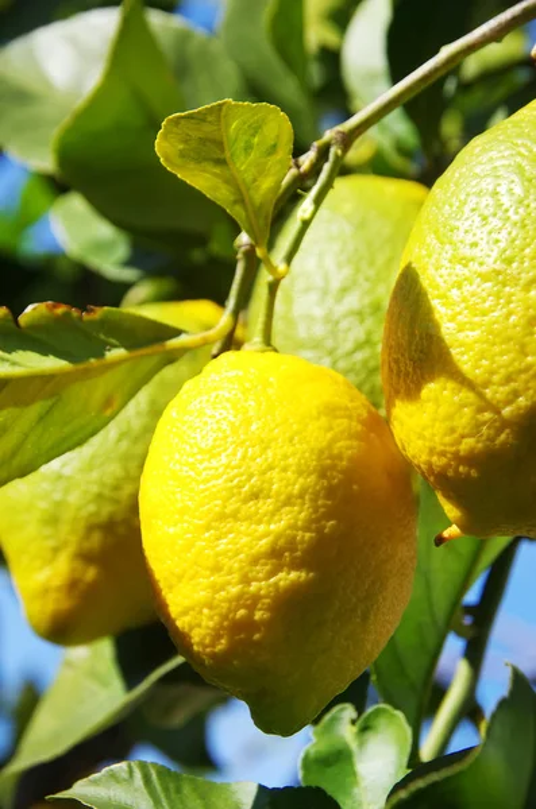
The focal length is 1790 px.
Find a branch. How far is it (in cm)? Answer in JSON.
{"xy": [470, 658], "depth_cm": 49.8}
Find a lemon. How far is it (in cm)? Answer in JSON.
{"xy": [278, 531], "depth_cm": 39.9}
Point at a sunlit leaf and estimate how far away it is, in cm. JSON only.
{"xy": [184, 792], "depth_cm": 42.1}
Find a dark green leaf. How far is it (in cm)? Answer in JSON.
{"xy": [428, 610], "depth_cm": 50.8}
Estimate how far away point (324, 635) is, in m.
0.400
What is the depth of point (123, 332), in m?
0.441
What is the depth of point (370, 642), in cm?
41.2
